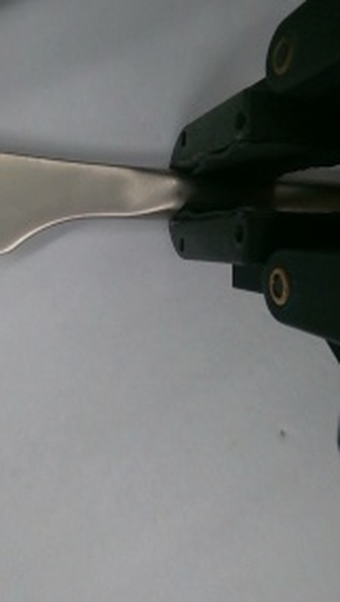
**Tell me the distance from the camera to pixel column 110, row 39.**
The distance from the camera to pixel column 110, row 39 is 97 mm.

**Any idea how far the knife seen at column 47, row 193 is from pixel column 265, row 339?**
The straight-line distance between the knife seen at column 47, row 193 and pixel column 265, row 339 is 62 mm.

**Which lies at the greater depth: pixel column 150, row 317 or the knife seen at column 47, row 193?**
In this photo, of pixel column 150, row 317 and the knife seen at column 47, row 193, the more distant one is pixel column 150, row 317.

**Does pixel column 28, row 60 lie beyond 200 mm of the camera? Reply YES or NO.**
NO.

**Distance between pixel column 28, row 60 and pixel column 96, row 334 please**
Straight-line distance, pixel column 28, row 60 to pixel column 96, row 334: 62 mm.

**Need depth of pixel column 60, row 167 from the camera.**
Judging by eye, pixel column 60, row 167 is 88 mm from the camera.

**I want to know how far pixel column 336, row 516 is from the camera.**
The distance between the lens and pixel column 336, row 516 is 123 mm.

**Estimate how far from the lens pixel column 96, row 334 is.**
The distance from the camera to pixel column 96, row 334 comes out to 106 mm.

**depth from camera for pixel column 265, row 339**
The range from the camera to pixel column 265, row 339 is 113 mm.

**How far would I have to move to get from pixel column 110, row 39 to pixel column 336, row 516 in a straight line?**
The Euclidean distance from pixel column 110, row 39 to pixel column 336, row 516 measures 128 mm.

